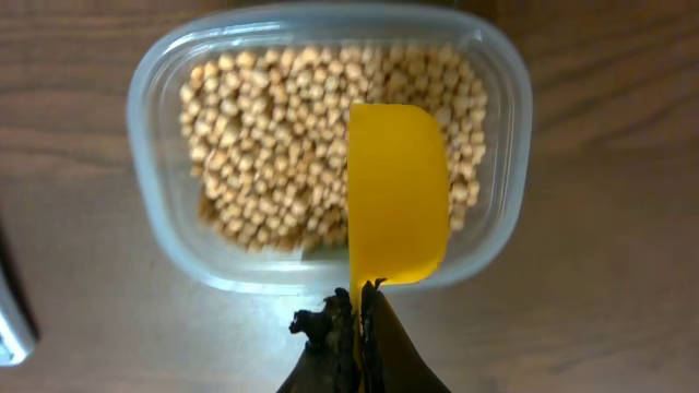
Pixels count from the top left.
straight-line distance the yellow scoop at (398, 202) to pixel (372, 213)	0.8 centimeters
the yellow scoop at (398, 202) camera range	10.7 centimeters
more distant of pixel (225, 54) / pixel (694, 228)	Pixel (694, 228)
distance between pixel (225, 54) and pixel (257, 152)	4.4 centimeters
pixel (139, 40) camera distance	19.7 centimeters
